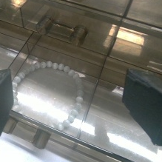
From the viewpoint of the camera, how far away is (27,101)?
13.1 cm

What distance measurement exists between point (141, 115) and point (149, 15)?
5.3 centimetres

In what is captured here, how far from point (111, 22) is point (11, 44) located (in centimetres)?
10.8

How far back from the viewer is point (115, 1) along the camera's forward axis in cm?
9.0

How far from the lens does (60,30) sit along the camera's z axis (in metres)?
0.113

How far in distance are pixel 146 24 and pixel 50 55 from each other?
0.093 metres

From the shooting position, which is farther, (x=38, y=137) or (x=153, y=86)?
(x=38, y=137)

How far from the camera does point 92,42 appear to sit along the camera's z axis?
4.56 inches

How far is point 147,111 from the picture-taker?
79 millimetres

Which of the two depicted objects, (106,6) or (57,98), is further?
(57,98)

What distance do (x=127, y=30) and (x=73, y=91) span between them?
0.223 ft

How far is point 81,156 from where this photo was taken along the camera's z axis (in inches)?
4.67

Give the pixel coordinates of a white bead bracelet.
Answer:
[74,113]

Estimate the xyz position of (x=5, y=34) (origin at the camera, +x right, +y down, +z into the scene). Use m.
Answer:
(-0.082, -0.051, 0.164)

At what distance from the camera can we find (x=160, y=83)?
78 mm

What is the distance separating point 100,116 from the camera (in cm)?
13.6

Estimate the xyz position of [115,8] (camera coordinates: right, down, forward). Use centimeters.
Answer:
(1.9, -4.0, 9.3)

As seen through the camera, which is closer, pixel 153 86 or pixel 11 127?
pixel 153 86
